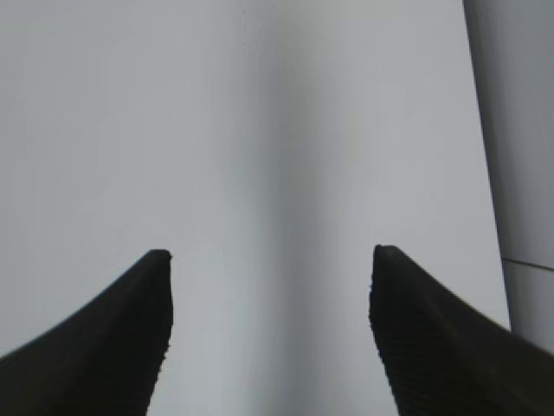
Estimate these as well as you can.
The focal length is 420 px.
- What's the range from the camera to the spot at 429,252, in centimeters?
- 38.9 cm
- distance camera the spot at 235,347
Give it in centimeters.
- 38.7 cm
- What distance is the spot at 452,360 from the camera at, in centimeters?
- 7.2 cm
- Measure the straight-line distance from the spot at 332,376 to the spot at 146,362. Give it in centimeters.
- 33.1 cm
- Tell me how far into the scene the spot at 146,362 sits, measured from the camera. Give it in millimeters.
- 97 mm
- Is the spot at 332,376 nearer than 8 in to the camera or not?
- no
